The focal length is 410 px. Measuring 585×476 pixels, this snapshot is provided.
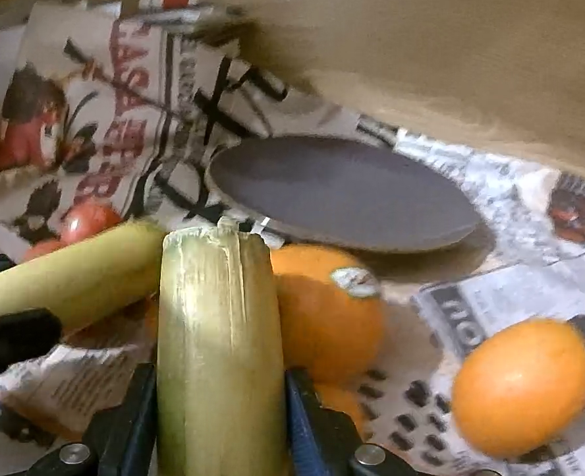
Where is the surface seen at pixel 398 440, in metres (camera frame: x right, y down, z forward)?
(0.047, 0.080, 0.148)

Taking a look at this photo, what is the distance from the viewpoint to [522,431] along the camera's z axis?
114mm

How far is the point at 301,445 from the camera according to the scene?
0.286 ft

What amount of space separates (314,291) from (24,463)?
0.134 m

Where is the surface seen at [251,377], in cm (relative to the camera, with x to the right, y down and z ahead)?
(-1.0, 3.4, 9.6)

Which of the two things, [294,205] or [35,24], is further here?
[35,24]

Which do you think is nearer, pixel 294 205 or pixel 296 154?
pixel 294 205

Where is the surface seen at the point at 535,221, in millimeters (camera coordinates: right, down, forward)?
(216, -20, 312)

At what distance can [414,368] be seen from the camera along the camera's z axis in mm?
179

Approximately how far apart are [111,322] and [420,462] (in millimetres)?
161

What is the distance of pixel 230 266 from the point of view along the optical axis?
0.366 ft

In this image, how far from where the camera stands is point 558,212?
0.327 meters

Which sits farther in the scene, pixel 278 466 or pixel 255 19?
pixel 255 19

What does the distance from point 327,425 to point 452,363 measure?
12.0 centimetres

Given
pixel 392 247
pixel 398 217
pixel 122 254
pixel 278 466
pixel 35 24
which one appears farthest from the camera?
pixel 35 24

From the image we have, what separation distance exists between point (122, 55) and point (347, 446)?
13.38 inches

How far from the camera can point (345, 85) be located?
0.385 metres

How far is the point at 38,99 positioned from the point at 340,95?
29.7 centimetres

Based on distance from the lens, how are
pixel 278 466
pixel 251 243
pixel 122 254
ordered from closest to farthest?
pixel 278 466
pixel 251 243
pixel 122 254

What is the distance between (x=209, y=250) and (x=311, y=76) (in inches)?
12.92

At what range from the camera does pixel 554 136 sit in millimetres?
321

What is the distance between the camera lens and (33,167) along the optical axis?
1.040 feet

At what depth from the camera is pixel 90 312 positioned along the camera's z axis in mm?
137
